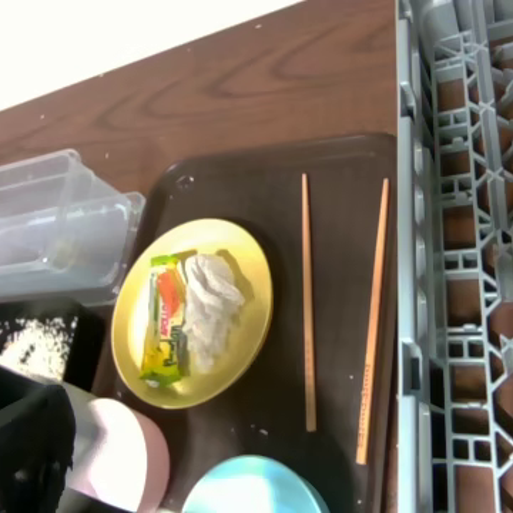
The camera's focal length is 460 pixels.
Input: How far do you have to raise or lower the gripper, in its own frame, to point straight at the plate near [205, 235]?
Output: The gripper should go 0.109 metres down.
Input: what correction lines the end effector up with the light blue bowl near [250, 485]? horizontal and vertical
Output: About 0.032 metres left and 0.225 metres down.
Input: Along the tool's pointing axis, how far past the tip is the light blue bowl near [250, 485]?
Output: Approx. 0.167 metres.
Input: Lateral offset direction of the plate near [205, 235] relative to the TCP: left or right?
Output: The plate near [205, 235]? left.
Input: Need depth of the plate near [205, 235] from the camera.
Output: Estimated at 0.476 metres.
